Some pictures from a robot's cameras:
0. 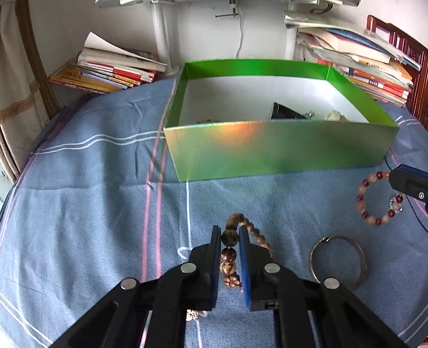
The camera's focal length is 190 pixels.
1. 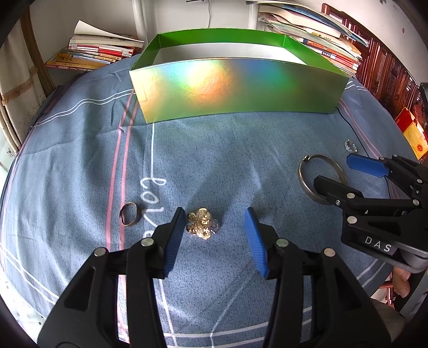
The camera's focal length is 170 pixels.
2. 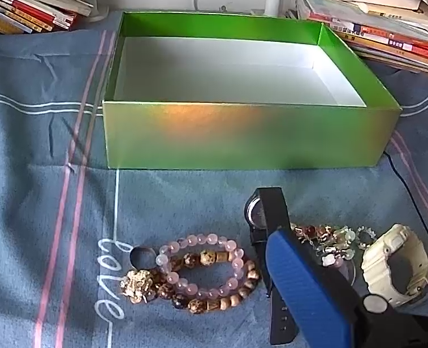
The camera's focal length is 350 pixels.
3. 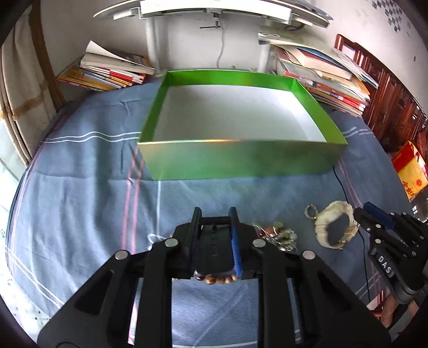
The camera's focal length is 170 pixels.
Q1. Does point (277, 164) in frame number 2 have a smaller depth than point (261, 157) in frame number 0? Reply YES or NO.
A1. NO

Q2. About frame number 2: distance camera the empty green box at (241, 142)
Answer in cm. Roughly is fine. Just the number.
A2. 29

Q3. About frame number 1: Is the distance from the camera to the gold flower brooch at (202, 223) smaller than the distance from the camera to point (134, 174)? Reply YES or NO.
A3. YES

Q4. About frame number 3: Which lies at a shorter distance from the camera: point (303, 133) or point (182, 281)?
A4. point (182, 281)

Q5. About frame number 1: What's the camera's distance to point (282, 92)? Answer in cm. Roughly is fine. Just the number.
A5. 17

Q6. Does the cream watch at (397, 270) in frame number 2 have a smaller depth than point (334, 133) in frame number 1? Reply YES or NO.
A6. NO

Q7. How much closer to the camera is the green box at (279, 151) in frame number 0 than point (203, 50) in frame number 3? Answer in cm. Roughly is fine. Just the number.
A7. 26

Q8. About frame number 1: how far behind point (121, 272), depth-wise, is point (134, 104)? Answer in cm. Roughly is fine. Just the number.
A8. 15

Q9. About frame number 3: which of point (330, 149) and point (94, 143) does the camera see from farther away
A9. point (94, 143)

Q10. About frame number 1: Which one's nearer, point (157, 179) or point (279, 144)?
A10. point (157, 179)

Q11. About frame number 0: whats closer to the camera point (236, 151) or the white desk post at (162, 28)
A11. point (236, 151)

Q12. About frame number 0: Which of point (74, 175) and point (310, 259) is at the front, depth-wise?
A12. point (310, 259)

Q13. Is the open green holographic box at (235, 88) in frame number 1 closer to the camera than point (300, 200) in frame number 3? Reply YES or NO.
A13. YES

